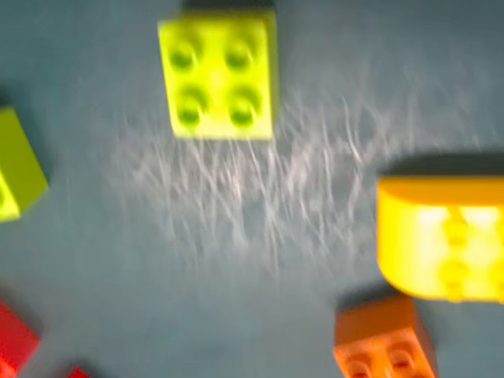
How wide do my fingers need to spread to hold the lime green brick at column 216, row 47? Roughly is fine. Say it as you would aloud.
thirty-three millimetres
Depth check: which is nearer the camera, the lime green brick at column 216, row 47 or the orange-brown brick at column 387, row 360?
the lime green brick
